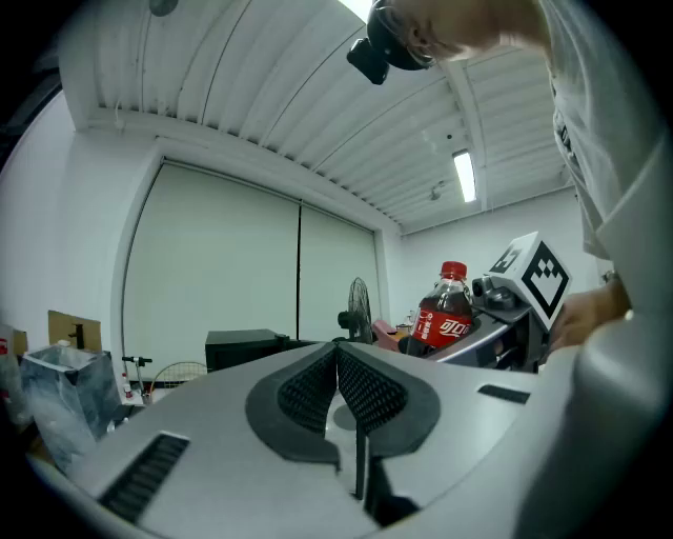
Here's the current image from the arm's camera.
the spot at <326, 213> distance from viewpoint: 2.246 meters
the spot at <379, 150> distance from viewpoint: 1.554 meters
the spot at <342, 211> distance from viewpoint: 2.317 meters
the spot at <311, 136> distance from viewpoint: 1.365 meters
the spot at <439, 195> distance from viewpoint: 1.801 meters
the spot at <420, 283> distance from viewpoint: 3.140 meters
